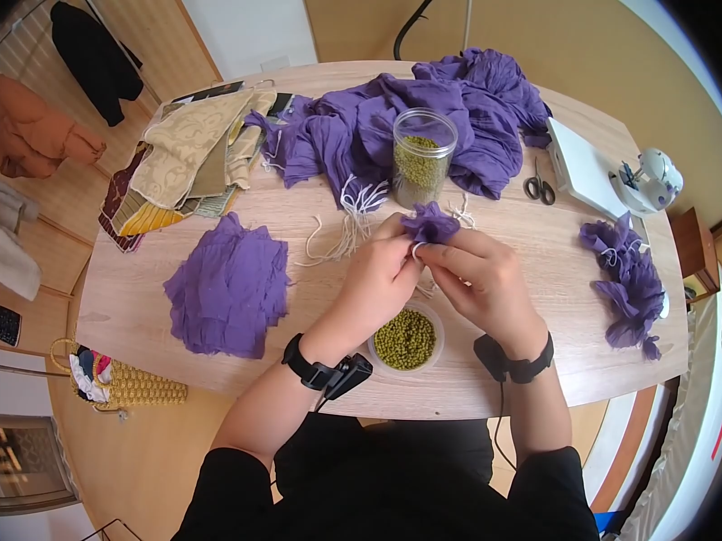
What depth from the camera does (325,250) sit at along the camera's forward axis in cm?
42.2

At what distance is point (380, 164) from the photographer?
425mm

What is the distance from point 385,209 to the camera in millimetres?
435

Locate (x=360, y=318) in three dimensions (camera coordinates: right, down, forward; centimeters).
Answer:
(0.0, 4.8, 27.9)

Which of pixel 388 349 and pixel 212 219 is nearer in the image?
pixel 388 349

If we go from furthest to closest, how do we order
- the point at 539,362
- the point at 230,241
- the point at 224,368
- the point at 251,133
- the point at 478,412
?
the point at 251,133 → the point at 230,241 → the point at 224,368 → the point at 478,412 → the point at 539,362

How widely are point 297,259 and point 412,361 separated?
0.228 metres

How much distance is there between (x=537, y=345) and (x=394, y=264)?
0.182 metres

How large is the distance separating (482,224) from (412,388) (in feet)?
0.907

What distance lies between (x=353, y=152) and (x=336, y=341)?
325 millimetres

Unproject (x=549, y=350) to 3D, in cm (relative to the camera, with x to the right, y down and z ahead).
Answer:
(21.7, 8.7, 25.3)

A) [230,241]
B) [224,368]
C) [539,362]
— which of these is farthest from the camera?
[230,241]

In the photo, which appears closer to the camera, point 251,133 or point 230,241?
point 230,241

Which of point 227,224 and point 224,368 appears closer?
point 224,368

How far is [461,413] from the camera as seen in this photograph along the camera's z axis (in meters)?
0.339

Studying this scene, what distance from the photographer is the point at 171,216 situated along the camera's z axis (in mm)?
442

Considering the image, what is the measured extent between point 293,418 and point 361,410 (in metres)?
0.094

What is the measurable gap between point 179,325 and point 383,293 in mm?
341

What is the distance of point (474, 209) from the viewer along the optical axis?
42.9cm

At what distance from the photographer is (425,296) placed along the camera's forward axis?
0.391m

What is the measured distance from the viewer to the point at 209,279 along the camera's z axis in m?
0.370

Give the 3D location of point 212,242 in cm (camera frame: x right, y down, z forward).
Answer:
(-24.9, -5.0, 42.1)

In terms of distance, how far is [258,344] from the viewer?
0.379m
